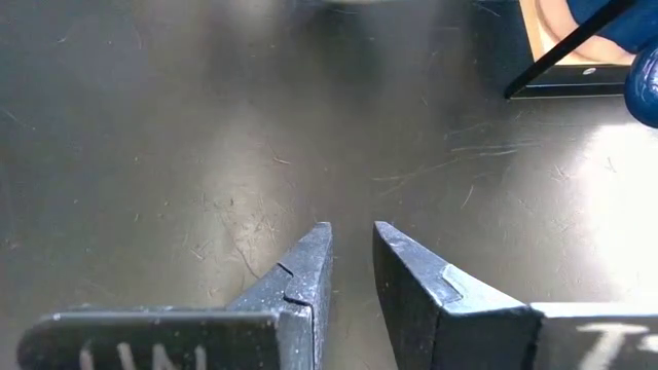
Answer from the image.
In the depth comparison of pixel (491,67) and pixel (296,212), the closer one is pixel (296,212).
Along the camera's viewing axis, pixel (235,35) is 26.0 cm out.
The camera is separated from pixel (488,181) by 24.8 cm.
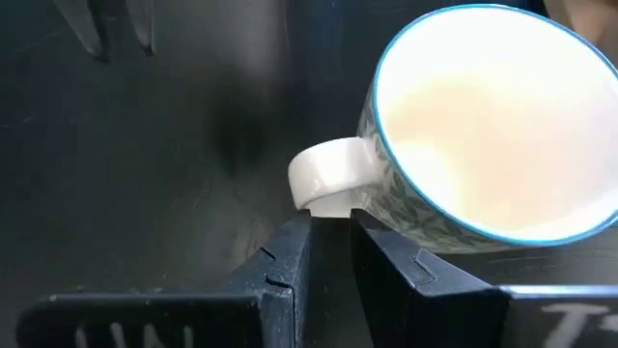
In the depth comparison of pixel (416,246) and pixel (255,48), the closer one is pixel (416,246).
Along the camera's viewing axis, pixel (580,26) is 18.5 cm out.
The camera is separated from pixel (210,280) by 17.5 cm.
